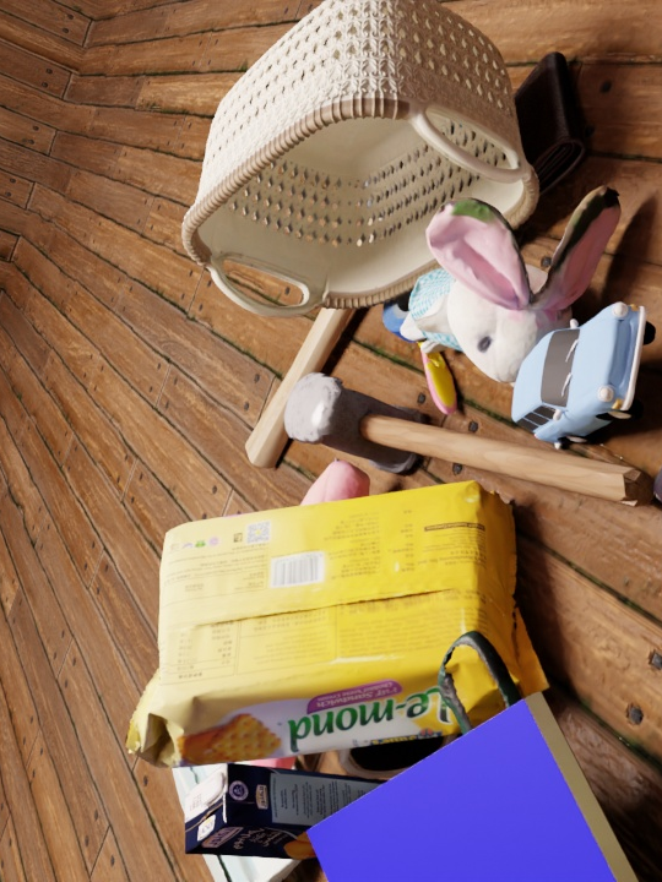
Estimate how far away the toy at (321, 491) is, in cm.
82.4
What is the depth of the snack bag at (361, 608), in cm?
68.4
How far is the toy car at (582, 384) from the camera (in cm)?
63.6
